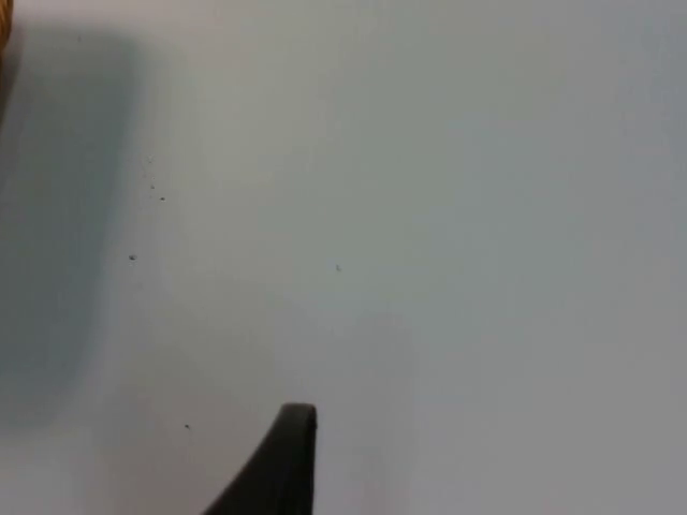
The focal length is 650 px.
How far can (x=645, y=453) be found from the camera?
40.3 cm

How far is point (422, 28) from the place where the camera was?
1.733 feet

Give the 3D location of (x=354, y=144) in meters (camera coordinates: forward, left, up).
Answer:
(0.476, -0.009, 0.096)

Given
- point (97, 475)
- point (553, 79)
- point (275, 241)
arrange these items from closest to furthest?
1. point (97, 475)
2. point (275, 241)
3. point (553, 79)

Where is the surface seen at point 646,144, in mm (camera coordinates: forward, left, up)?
(502, -231, 101)

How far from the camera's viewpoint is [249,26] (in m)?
0.511

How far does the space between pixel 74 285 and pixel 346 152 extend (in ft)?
0.669

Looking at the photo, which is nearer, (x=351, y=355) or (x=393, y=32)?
(x=351, y=355)

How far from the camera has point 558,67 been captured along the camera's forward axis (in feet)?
1.724

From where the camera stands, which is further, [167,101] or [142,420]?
[167,101]

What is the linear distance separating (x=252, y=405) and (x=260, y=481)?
31.0 centimetres

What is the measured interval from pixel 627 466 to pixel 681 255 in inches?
6.28

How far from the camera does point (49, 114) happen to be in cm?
45.9

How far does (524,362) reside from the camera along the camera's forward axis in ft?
1.377

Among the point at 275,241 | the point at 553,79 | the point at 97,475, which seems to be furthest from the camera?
the point at 553,79

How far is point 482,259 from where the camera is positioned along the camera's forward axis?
448 millimetres

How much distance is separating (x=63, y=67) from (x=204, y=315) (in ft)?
0.722

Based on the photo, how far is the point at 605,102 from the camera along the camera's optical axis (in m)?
0.515

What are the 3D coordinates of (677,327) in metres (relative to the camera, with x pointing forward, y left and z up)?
(0.441, -0.224, -0.034)

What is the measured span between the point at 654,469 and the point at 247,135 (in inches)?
13.53

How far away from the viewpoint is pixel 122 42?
1.611ft

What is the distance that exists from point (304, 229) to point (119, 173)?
130 mm

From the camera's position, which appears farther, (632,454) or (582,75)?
(582,75)
